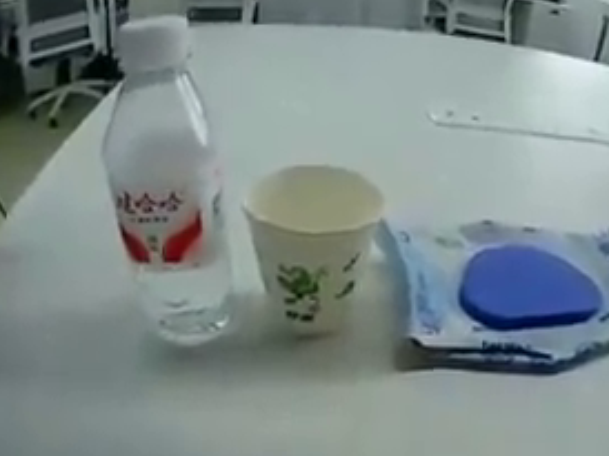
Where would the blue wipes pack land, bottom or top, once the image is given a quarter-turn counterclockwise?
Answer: Top.
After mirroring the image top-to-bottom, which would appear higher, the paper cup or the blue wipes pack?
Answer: The blue wipes pack.
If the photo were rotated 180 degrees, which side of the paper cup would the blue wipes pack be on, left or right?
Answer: Left.
